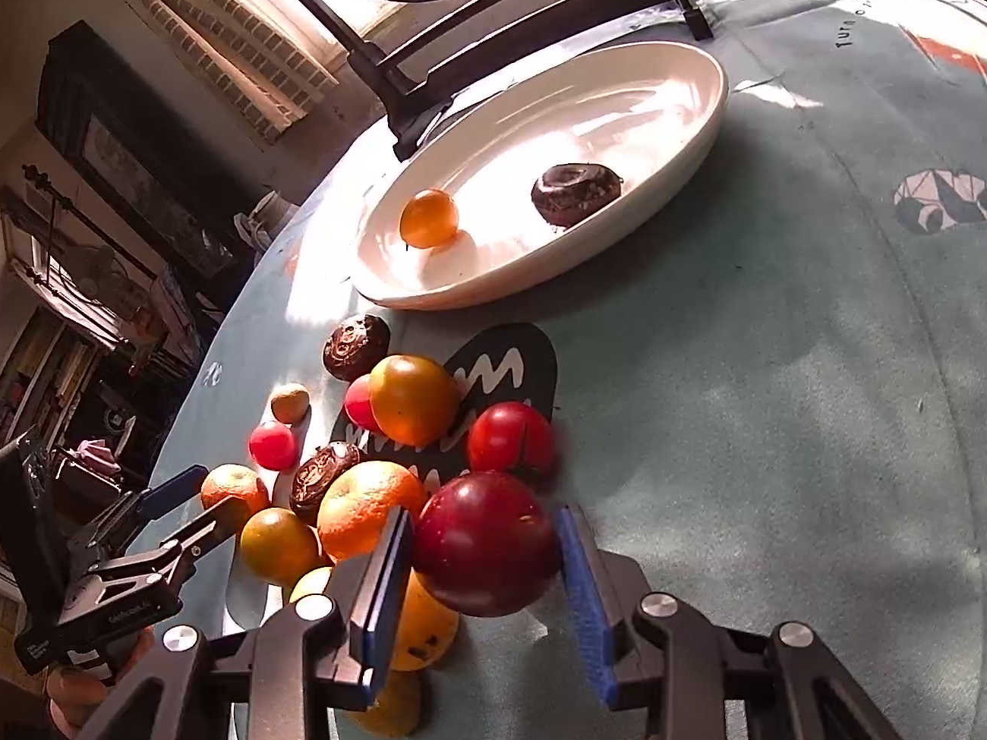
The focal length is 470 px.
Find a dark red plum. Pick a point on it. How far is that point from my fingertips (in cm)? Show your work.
Where the fingertips would meet: at (493, 528), depth ~ 12.9 cm
Dark red plum: at (484, 542), depth ~ 10.4 cm
Ahead = object depth - fingertip depth = 10.4 - 12.9 = -2.5 cm
Right of the fingertips ~ -0.2 cm
Down from the fingertips ~ -0.4 cm
Distance = sqrt(ahead**2 + right**2 + down**2) = sqrt((-2.5)**2 + (-0.2)**2 + (-0.4)**2) = 2.5 cm
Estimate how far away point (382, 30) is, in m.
0.884
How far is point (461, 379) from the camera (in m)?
0.216
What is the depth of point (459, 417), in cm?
20.5
